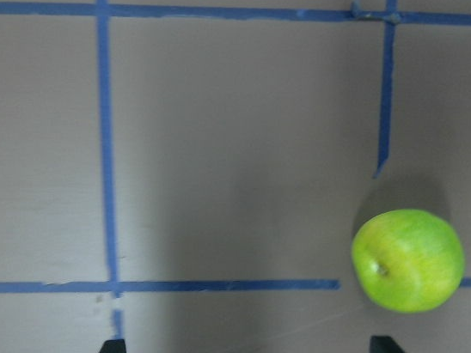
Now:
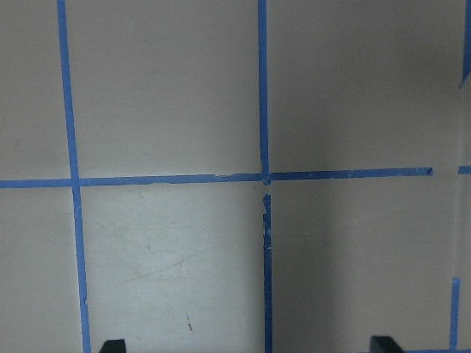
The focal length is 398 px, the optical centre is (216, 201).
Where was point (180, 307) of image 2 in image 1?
out of view
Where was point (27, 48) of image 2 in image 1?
out of view
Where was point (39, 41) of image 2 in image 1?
out of view
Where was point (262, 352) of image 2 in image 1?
out of view
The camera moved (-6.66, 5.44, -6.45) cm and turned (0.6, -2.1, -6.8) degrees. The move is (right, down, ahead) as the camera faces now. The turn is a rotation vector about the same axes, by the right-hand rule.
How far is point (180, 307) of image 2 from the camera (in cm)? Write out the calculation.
Same point in image 1: out of view, so can't triangulate
Depth ≈ 50.7 cm
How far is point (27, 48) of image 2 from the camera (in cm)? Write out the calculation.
Same point in image 1: out of view, so can't triangulate
Depth ≈ 46.6 cm
